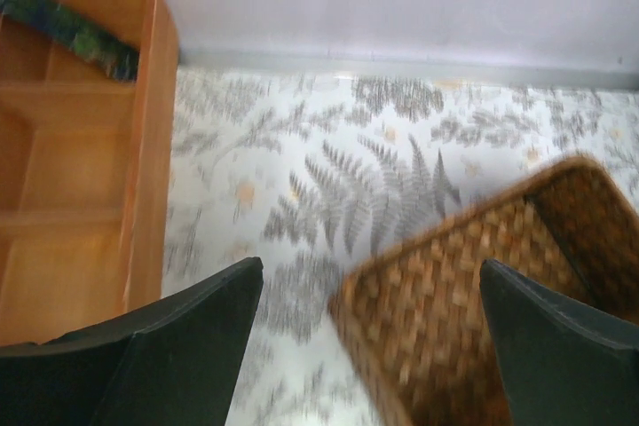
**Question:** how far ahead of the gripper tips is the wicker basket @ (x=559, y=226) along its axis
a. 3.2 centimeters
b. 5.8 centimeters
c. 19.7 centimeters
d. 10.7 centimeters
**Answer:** d.

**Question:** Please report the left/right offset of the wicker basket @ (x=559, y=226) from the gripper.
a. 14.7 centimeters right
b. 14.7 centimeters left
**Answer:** a.

